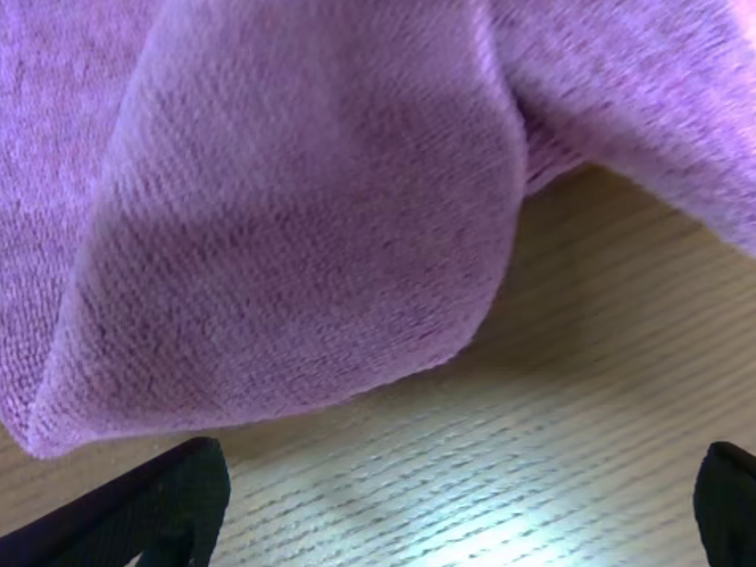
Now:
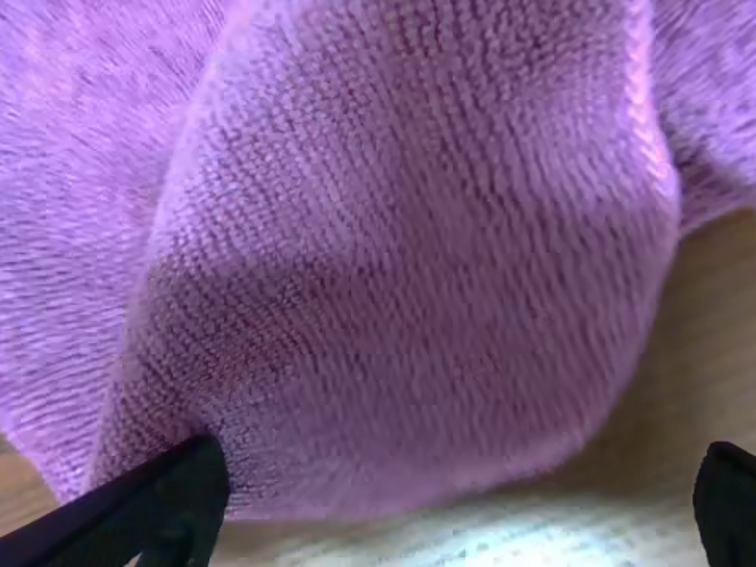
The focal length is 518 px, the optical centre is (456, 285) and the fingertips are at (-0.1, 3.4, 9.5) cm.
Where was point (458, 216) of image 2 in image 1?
[357, 157]
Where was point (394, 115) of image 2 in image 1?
[302, 79]
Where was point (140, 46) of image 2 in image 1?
[74, 38]
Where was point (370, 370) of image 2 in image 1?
[293, 305]
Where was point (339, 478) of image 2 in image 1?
[274, 398]
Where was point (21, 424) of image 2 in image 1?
out of view
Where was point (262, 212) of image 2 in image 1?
[189, 163]
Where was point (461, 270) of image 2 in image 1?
[363, 203]
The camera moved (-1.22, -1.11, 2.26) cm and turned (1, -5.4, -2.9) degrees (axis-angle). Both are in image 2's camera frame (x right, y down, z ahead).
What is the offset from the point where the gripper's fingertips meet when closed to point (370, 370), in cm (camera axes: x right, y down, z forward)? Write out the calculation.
Same point in image 1: (293, 305)
Lens distortion: small
Corrected for the turn = (293, 305) rotated by (-1, 5.4, 2.9) degrees = (344, 307)
Disparity in y = 307 - 370 = -63 px
Pixels from centre = 307 - 285 = 22 px
Depth = (focal length * move down - pixels from centre * move ahead) / disparity = (518 * (-1.11) - 22 * 2.26) / (-63) = (-574.98 - 49.72) / (-63) = -624.7 / (-63) = 9.9 cm
Right of the camera = (x - centre x) * depth / focal length = (370 - 456) * 9.9 / 518 = -1.6 cm
Down from the camera = (y - centre y) * depth / focal length = (370 - 285) * 9.9 / 518 = 1.6 cm
From the fingertips = (right, down, depth) - fingertips = (-1.6, 1.6, 9.9) - (-0.1, 3.4, 9.5) = (-1.5, -1.8, 0.4) cm
Would the fingertips close on that exact spot? maybe
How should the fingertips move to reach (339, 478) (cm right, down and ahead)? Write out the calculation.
Same point in image 1: (274, 398)
Lens distortion: small
Corrected for the turn = (274, 398) rotated by (-1, 5.4, 2.9) degrees = (321, 396)
Disparity in y = 396 - 478 = -82 px
Pixels from centre = 396 - 285 = 111 px
Depth = (focal length * move down - pixels from centre * move ahead) / disparity = (518 * (-1.11) - 111 * 2.26) / (-82) = (-574.98 - 250.86) / (-82) = -825.84 / (-82) = 10.1 cm
Right of the camera = (x - centre x) * depth / focal length = (339 - 456) * 10.1 / 518 = -2.3 cm
Down from the camera = (y - centre y) * depth / focal length = (478 - 285) * 10.1 / 518 = 3.8 cm
From the fingertips = (right, down, depth) - fingertips = (-2.3, 3.8, 10.1) - (-0.1, 3.4, 9.5) = (-2.2, 0.4, 0.6) cm
Would the fingertips close on that exact spot? maybe
